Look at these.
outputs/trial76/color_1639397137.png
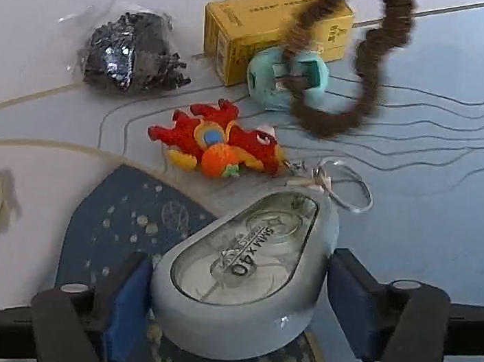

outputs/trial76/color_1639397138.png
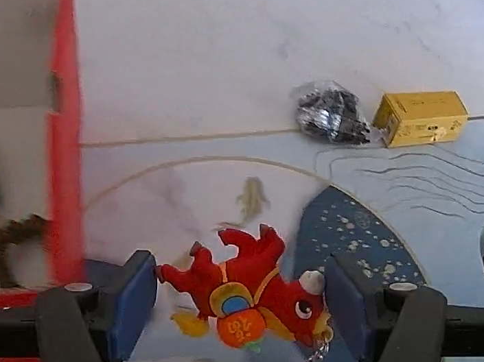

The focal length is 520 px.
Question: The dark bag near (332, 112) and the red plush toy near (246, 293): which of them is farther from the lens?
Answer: the dark bag

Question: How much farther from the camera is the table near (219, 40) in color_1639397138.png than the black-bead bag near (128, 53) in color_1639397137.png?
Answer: 22.1 cm

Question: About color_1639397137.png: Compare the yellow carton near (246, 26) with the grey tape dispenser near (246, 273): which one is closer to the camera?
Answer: the grey tape dispenser

